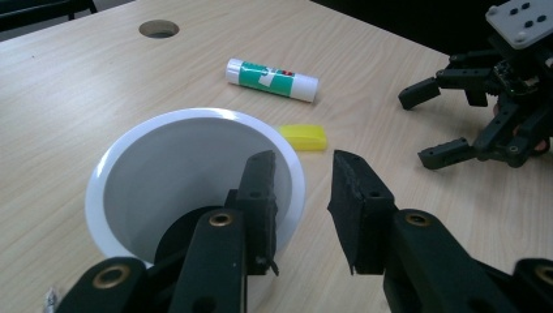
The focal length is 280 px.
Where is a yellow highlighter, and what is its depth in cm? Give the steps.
Pixel: (304, 137)
Edges: (303, 124), (303, 150)
Apparent size = 150 - 124 = 26 px
Actual size: about 2.4 cm
Distance from the camera = focal length * actual size / apparent size = 280 * 2.4 / 26 = 25.8 cm
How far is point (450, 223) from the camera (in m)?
0.235
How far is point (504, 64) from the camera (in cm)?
24.9
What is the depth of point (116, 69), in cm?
30.4
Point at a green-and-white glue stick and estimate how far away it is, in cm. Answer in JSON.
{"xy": [271, 80], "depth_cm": 29.4}
